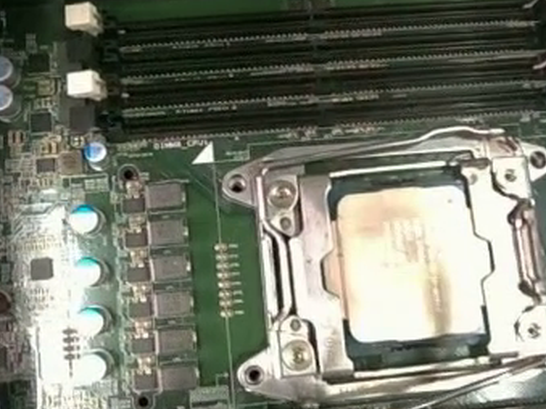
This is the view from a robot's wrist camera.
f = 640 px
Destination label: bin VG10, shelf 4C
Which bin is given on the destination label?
The destination label gives bin VG10.
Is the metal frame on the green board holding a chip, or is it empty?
The metal frame is holding a chip.
is the cpu located at x=413, y=266 closer than 23 centimeters to the camera
Yes or no?
yes
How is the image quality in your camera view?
The image is somewhat soft and low in detail, with bright glare on some of the shiny parts.
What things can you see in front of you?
I can see a green circuit board with long black memory slots, a processor in a metal frame, round capacitors and a row of grey square components.
Distance of the spot at pixel x=538, y=206 from the lens?
Close to 20.0 centimeters.
